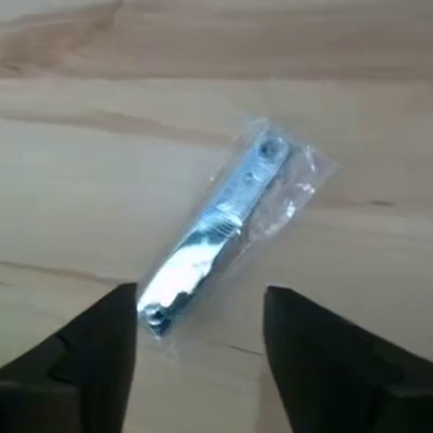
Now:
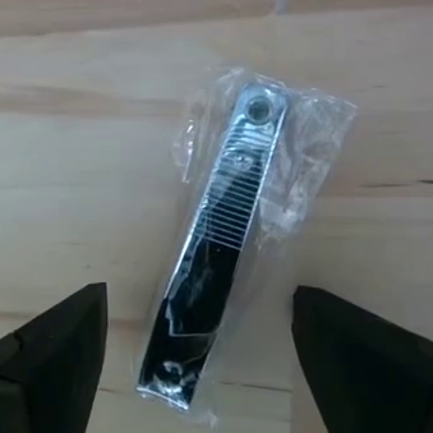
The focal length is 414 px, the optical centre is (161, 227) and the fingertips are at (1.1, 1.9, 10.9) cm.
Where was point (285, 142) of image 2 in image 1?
[282, 175]
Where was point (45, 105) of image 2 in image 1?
[113, 126]
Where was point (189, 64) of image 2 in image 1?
[221, 110]
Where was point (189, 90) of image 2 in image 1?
[216, 125]
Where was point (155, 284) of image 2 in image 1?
[158, 257]
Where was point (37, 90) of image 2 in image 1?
[109, 115]
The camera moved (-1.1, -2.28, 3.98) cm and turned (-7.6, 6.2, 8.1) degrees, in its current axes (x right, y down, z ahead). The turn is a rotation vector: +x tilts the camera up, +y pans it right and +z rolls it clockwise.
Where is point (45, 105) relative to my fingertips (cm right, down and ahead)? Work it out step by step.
Match in image 1: (113, 126)
Lens distortion: small
Corrected for the turn = (113, 126) rotated by (7.6, -6.2, -8.1) degrees = (45, 75)
Parallax in y = 75 − 105 = -30 px
Pixels from centre = 75 − 227 = -152 px
Depth = (focal length × move down − pixels from centre × move ahead) / parallax = (414 × (-2.28) − (-152) × 3.98) / (-30) = (-943.92 − (-604.96)) / (-30) = -338.96 / (-30) = 11.3 cm
Right of the camera = (x − centre x) × depth / focal length = (45 − 161) × 11.3 / 414 = -3.2 cm
Down from the camera = (y − centre y) × depth / focal length = (105 − 227) × 11.3 / 414 = -3.3 cm
Offset = (right, down, depth) − fingertips = (-3.2, -3.3, 11.3) − (1.1, 1.9, 10.9) = (-4.3, -5.2, 0.4) cm
If I closed now, would that point be between the fingertips? no
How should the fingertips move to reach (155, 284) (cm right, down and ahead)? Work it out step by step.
Match in image 1: (158, 257)
Lens distortion: small
Corrected for the turn = (158, 257) rotated by (7.6, -6.2, -8.1) degrees = (113, 205)
Parallax in y = 205 − 284 = -79 px
Pixels from centre = 205 − 227 = -22 px
Depth = (focal length × move down − pixels from centre × move ahead) / parallax = (414 × (-2.28) − (-22) × 3.98) / (-79) = (-943.92 − (-87.56)) / (-79) = -856.36 / (-79) = 10.8 cm
Right of the camera = (x − centre x) × depth / focal length = (155 − 161) × 10.8 / 414 = -0.2 cm
Down from the camera = (y − centre y) × depth / focal length = (284 − 227) × 10.8 / 414 = 1.5 cm
Offset = (right, down, depth) − fingertips = (-0.2, 1.5, 10.8) − (1.1, 1.9, 10.9) = (-1.3, -0.4, -0.1) cm
If I closed now, would that point be between the fingertips? yes
